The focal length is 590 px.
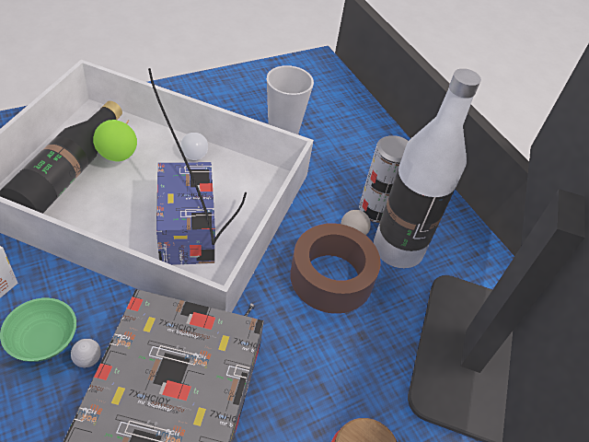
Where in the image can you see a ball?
(357,221)

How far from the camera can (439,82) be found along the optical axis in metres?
0.970

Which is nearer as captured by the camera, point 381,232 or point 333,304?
point 333,304

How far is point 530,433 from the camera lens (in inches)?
20.21

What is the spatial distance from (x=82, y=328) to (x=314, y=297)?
0.291m

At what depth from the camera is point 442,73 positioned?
2599mm

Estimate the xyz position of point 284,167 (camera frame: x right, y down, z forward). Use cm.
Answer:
(-1.5, -8.5, 93.8)

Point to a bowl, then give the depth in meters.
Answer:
[38, 330], 0.713 meters

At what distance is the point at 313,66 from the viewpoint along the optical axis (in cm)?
113.6

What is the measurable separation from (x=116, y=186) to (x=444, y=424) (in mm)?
558

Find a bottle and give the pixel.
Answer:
[426,178]

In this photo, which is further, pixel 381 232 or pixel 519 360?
pixel 381 232

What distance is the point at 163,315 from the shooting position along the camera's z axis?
26.90 inches

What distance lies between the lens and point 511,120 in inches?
95.87

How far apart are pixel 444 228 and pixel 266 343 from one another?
0.338 metres

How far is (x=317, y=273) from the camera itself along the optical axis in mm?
761

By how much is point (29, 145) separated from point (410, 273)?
1.956 ft

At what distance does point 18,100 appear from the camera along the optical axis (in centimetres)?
217.3

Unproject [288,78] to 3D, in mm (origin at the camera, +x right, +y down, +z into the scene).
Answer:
(-10, -232, 966)

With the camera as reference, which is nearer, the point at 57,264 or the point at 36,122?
the point at 57,264
